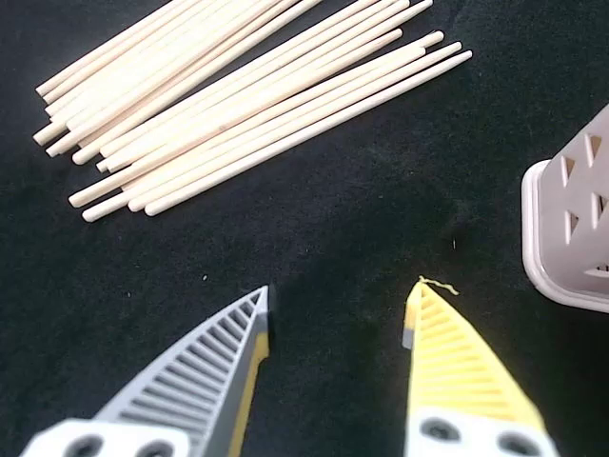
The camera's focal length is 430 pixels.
which is nearer, the surface at (533,393) or the surface at (71,66)
The surface at (533,393)

What distance is the chopsticks at (247,95) from the camera at, in inches?
8.5 inches

In this picture, how far from the camera is the surface at (398,303), in inches?
7.3 inches

dist the surface at (97,171) to the chopsticks at (247,95), in inches?
3.2 inches

please estimate depth for the surface at (346,134)
(Unit: inches)
8.5 inches

The surface at (97,171) is how far from the camera, in inches?
7.9 inches

